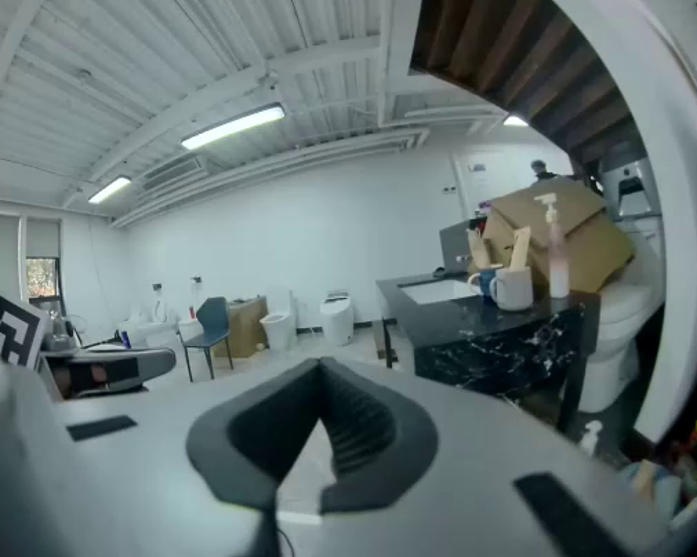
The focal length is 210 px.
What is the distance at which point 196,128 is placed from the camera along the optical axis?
1.644 metres

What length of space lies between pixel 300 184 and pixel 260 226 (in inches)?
34.63

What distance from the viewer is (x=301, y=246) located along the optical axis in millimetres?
2866

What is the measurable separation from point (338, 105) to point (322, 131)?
52.6 cm

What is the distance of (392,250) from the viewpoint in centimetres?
286.4

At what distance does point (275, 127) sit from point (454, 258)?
8.250 ft

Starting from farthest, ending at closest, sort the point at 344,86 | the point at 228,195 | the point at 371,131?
1. the point at 228,195
2. the point at 371,131
3. the point at 344,86

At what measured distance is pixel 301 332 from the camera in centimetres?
300.4

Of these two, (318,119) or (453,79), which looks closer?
(453,79)

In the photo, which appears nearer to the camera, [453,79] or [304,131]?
[453,79]

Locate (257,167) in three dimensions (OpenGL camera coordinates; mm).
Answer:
(-1254, 1543, -2456)

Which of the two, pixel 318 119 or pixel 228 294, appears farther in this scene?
pixel 228 294

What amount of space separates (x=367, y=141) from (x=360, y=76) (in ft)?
2.775

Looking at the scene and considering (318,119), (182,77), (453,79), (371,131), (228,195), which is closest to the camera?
(182,77)

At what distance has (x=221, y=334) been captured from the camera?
1925 millimetres

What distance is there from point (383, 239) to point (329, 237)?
0.753 m

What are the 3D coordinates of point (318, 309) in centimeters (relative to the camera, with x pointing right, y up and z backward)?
(-43.1, -45.2, -296.7)

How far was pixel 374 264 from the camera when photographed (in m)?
2.891

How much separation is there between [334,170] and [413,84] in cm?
154.2

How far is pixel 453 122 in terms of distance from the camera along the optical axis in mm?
2304

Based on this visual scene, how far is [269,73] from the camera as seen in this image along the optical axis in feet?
3.460

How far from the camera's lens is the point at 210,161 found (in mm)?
2341

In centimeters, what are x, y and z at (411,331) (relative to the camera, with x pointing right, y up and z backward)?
(13.8, -11.6, -44.7)
